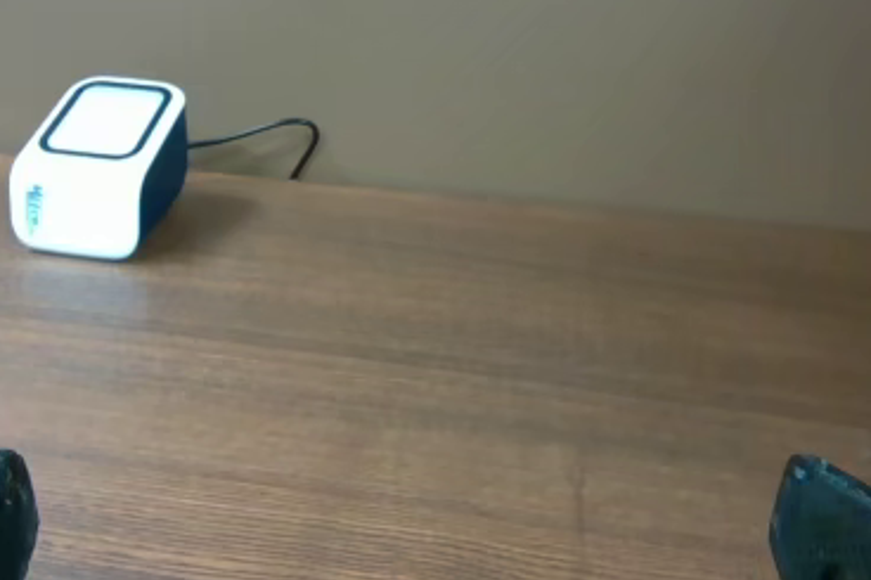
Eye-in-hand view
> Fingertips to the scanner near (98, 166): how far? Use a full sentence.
Right now, the scanner near (98, 166) is 44.9 centimetres from the gripper tips.
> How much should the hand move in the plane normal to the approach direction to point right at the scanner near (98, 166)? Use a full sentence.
The in-plane displacement from the gripper axis to the scanner near (98, 166) amounts to 20.0 centimetres left and 11.0 centimetres down.
